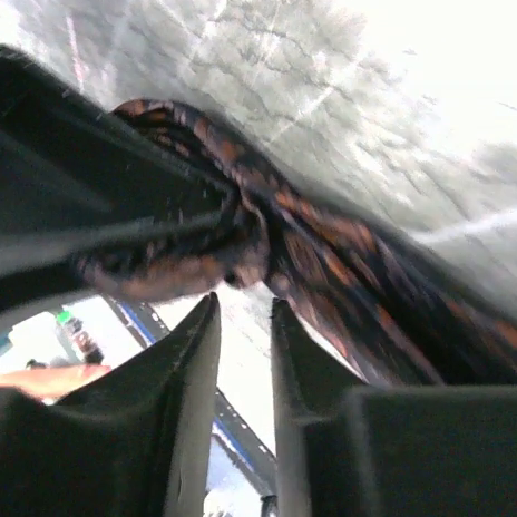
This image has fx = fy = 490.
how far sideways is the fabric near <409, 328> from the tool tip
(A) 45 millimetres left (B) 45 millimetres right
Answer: B
